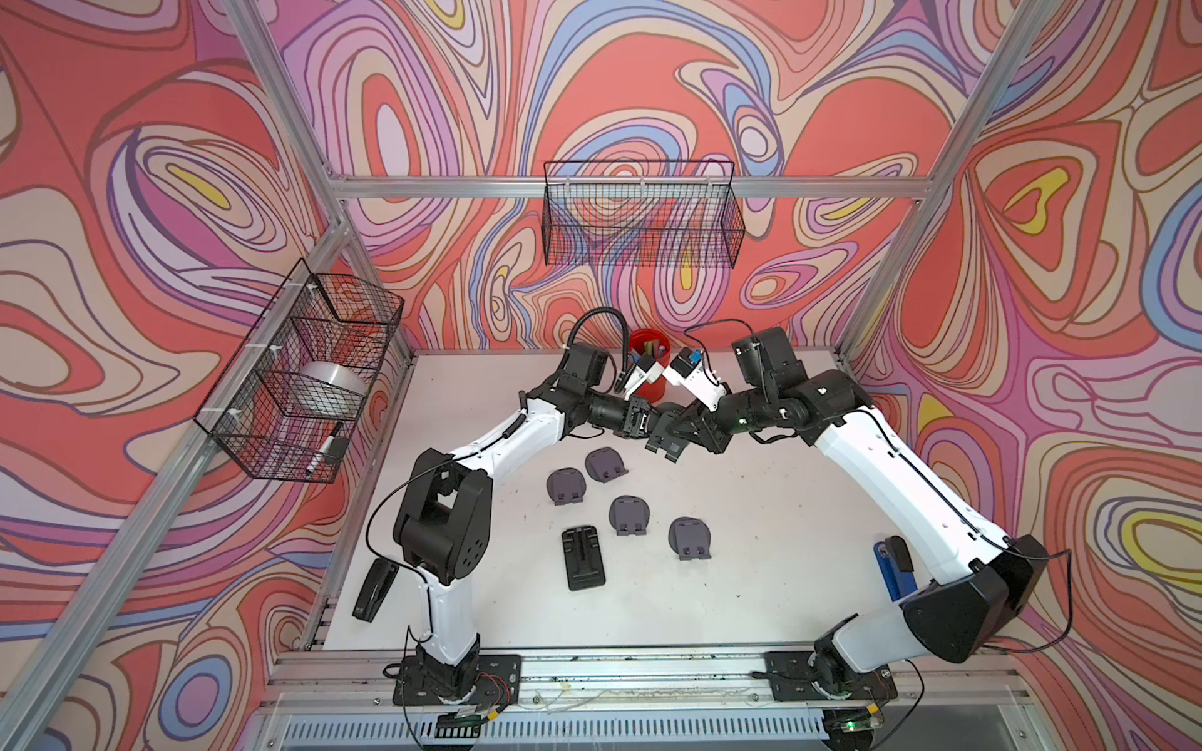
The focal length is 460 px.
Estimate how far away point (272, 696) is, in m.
0.74
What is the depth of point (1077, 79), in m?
0.65
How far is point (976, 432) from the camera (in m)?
0.82
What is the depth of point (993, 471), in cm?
78.5
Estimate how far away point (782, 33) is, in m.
0.76
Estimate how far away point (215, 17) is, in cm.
66.4
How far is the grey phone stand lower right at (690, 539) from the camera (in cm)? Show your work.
Edges: (667, 539), (713, 539)
Physical size ≈ 8.9 cm
Apparent size = 713 − 667 = 46 px
Depth = focal length × physical size / apparent size = 460 × 8.9 / 46 = 89.0 cm
